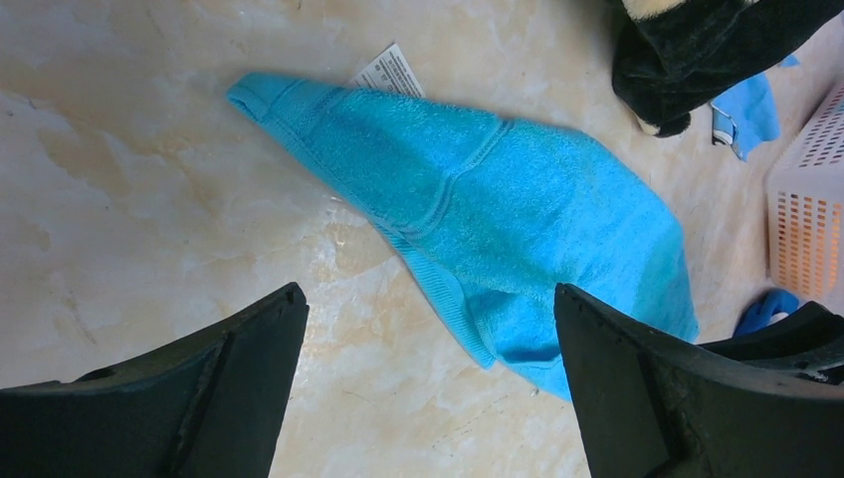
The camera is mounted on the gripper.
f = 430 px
Q1. Robot self-check: advance 11 inches in gripper direction; still short of the small white label?
A1. nope

Q2. How long is a straight line from the fingertips to the turquoise towel at pixel 511,211, in inches? Answer in a sentence.
A2. It measures 5 inches.

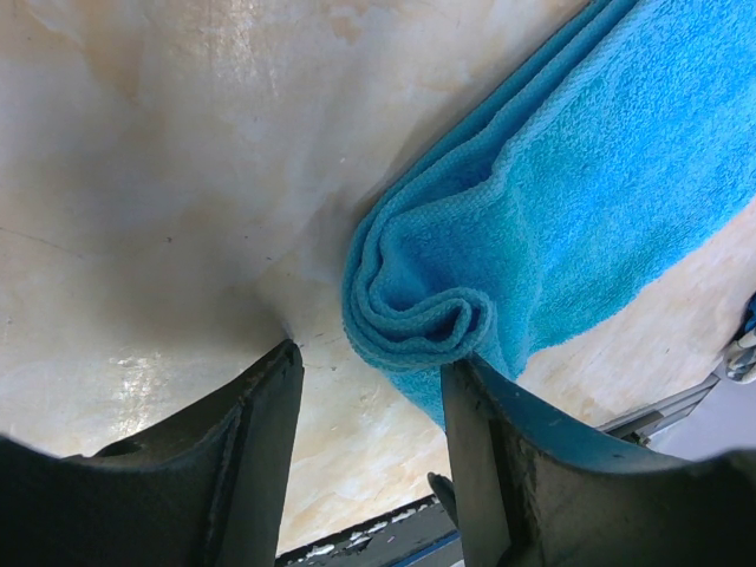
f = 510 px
Q3. Robot self-check: advance 1.4 inches in gripper direction; still short of the turquoise towel at pixel 627,141?
A3. yep

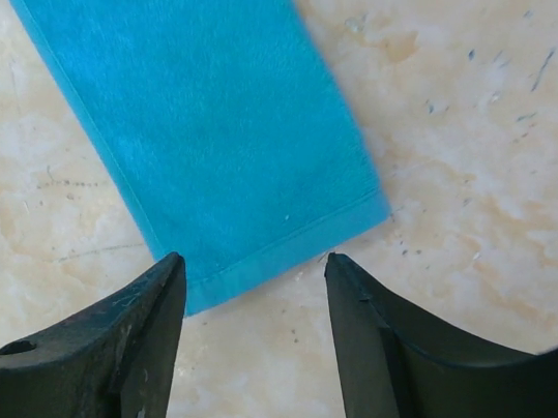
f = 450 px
Q4. Robot self-check: advance 4 inches in gripper direction; still short of the royal-blue towel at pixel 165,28?
A4. yep

